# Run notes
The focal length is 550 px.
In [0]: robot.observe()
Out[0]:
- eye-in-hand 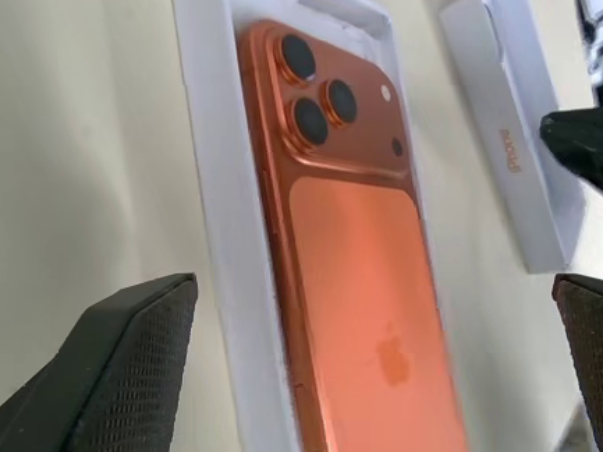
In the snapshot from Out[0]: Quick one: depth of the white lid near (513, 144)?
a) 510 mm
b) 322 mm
b) 322 mm
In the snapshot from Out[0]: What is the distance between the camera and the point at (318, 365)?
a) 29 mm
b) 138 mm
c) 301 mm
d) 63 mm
b) 138 mm
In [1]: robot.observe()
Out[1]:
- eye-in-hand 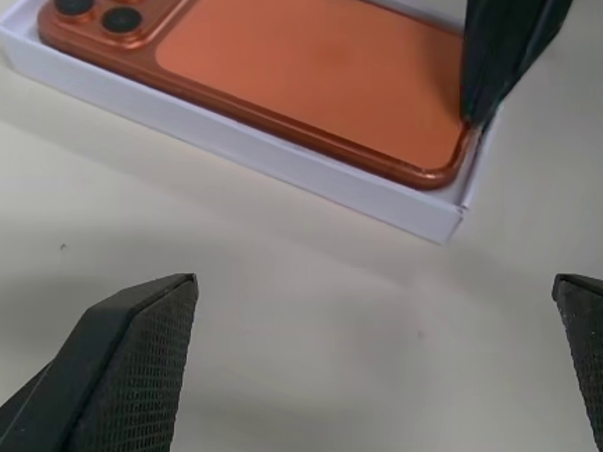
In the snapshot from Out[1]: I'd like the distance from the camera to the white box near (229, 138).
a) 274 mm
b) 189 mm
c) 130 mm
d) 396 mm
b) 189 mm
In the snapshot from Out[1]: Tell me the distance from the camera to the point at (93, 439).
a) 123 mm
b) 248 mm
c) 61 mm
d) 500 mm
c) 61 mm
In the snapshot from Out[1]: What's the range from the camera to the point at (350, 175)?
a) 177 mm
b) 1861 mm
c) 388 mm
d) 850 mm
a) 177 mm
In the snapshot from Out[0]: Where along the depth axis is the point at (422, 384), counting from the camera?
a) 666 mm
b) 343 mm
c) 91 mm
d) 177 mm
d) 177 mm
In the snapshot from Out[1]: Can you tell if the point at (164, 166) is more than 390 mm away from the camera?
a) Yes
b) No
b) No
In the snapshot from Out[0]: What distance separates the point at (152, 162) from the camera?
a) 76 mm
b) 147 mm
b) 147 mm
